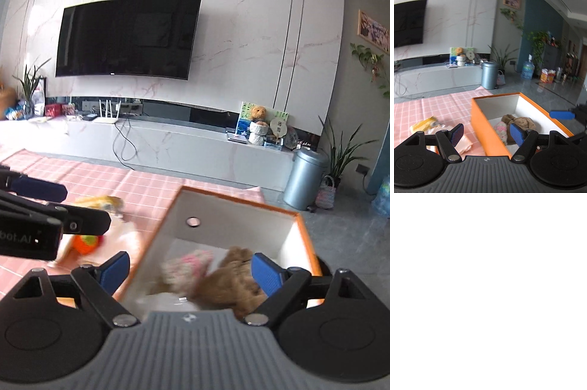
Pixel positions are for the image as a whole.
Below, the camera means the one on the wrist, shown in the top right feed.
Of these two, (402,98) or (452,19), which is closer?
(402,98)

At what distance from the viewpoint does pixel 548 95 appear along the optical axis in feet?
6.02

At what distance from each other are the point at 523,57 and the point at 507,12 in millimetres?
1107

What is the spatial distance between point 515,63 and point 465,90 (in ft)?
4.56

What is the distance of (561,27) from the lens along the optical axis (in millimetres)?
2717

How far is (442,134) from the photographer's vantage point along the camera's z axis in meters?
0.09

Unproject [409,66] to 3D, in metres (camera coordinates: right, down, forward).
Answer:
(-1.210, -0.456, 1.299)

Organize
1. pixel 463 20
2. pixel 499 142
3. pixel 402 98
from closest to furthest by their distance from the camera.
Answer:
1. pixel 499 142
2. pixel 402 98
3. pixel 463 20

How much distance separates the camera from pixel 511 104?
1.488 feet

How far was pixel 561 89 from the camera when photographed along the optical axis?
7.620 ft

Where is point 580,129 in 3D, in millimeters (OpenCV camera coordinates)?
(1221, 437, 1077)

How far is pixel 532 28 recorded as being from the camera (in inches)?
84.18

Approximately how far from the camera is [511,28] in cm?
193.0

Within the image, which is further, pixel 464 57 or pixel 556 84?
pixel 556 84

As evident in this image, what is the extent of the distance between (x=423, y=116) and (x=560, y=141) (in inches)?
18.63

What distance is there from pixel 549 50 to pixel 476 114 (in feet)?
9.27

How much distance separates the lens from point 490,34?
5.838ft
